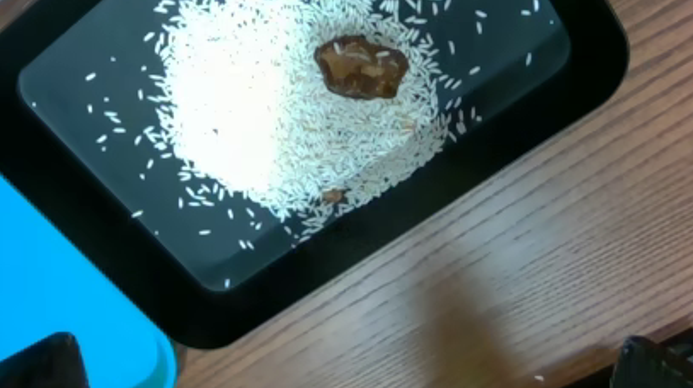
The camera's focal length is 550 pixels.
Input: The gripper needs to line up with the black tray @ (28,133); what side-to-side move does that take in cm? Use signs: + is right.
Output: -16.9
Input: What is the distance between the camera and the black tray @ (28,133) in cm?
Output: 28.9
